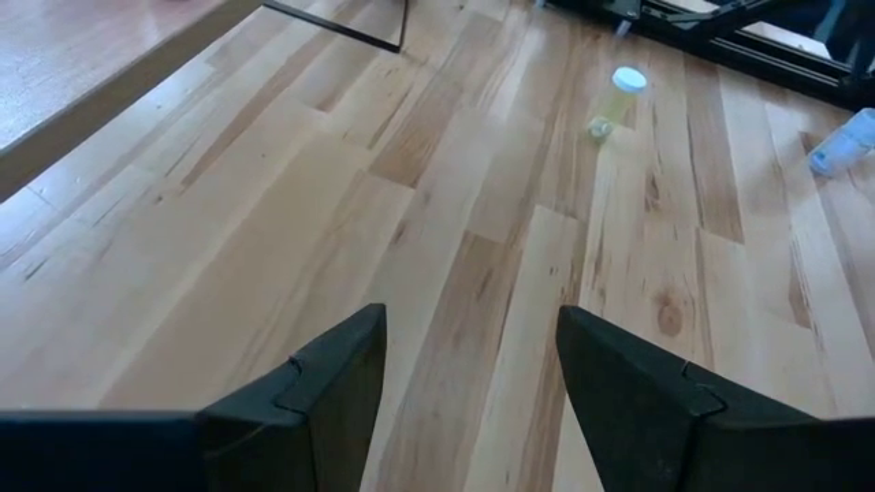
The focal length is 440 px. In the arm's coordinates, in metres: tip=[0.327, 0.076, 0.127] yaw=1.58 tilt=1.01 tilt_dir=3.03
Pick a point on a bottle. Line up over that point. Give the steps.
Bottle: pixel (630, 81)
Spot straight below the gripper: (408, 457)
Offset right in the image ≈ 0.157 m
Offset up in the image ≈ 0.270 m
Image right, in the arm's axes = (cos(yaw), sin(yaw)) = (cos(1.58), sin(1.58)) = (-0.009, 1.000)
Image up, in the arm's axes = (-sin(yaw), cos(yaw)) = (-1.000, -0.009)
Move = offset right × image right + offset up × image up = 0.157 × (-0.009, 1.000) + 0.270 × (-1.000, -0.009) = (-0.271, 0.155) m
Goal = tip + move = (0.327, 0.076) + (-0.271, 0.155) = (0.056, 0.231) m
Distance to move = √((-0.271)² + 0.155²) = 0.312 m
Lined up already (within 0.02 m)? 0.312 ≥ 0.02, so no
